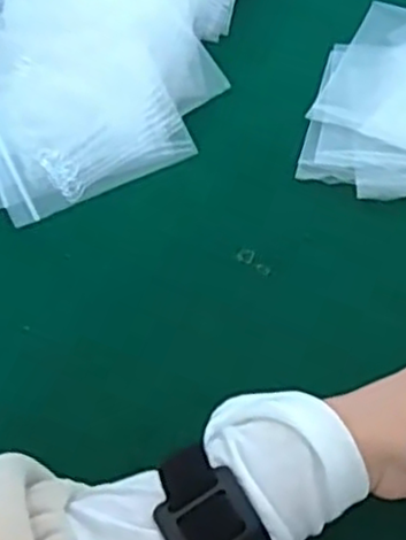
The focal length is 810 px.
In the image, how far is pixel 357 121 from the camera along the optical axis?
51.2cm

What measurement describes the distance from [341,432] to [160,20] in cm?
33.4

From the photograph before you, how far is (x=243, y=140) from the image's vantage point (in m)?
0.519

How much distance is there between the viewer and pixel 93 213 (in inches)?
20.09

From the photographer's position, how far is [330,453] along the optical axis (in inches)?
13.00

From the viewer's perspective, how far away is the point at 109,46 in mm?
542

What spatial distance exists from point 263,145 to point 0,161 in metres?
0.162

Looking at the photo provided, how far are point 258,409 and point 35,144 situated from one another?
0.808 feet

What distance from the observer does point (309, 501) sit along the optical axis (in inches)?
13.15

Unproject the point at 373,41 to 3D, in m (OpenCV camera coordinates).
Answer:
(0.119, -0.160, 0.556)

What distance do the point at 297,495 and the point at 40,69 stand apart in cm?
33.0

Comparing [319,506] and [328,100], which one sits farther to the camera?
[328,100]

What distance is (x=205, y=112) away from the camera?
1.740ft

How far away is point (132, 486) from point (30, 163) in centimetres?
24.1

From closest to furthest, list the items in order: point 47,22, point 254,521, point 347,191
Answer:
1. point 254,521
2. point 347,191
3. point 47,22

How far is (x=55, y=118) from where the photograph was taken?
0.519 metres

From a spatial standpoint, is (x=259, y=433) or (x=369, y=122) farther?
(x=369, y=122)

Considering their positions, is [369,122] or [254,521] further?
[369,122]

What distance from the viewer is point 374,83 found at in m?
0.529

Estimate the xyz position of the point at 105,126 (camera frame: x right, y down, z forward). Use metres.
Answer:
(-0.060, -0.090, 0.520)

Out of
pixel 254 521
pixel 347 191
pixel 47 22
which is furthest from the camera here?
pixel 47 22

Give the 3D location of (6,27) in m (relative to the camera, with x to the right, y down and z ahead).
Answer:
(-0.126, -0.159, 0.546)

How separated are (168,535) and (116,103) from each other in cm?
29.7
